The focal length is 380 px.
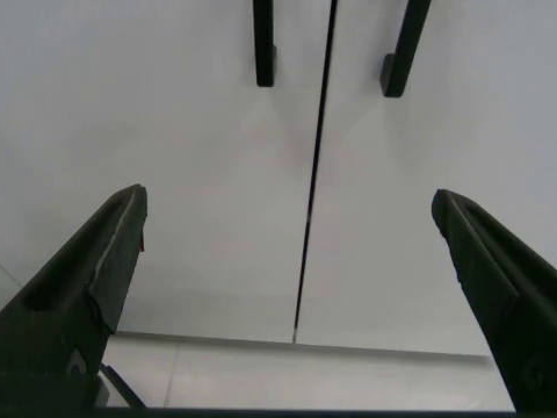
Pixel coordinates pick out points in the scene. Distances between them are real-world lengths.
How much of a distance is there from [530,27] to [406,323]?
1.252 ft

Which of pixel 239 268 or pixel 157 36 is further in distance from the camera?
pixel 239 268

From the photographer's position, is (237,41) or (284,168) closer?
(237,41)

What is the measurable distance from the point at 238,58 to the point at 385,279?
0.294m

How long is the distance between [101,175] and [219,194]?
0.105 metres

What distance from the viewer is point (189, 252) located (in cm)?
41.3

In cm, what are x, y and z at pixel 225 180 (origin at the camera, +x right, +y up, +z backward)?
(-4.5, 2.4, -32.4)

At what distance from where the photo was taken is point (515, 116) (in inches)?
10.35

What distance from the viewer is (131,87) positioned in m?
0.257

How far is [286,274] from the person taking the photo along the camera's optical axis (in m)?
0.437

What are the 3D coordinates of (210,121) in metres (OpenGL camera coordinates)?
(-0.050, 0.064, -0.277)

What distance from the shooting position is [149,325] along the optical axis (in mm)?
582

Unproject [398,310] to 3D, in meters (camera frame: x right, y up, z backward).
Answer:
(0.150, -0.127, -0.481)

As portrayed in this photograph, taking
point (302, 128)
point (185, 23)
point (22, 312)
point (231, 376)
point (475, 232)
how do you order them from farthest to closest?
point (231, 376) → point (302, 128) → point (185, 23) → point (475, 232) → point (22, 312)

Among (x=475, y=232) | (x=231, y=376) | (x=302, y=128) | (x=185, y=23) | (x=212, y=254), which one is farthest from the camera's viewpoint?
(x=231, y=376)

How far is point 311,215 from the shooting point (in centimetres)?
35.5

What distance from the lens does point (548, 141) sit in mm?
276

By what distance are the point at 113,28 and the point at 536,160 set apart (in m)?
0.309

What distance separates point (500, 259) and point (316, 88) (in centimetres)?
18.6

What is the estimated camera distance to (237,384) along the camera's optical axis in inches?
24.26

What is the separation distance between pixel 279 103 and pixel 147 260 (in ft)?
0.863

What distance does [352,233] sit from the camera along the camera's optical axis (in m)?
0.372

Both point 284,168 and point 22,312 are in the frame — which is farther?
point 284,168
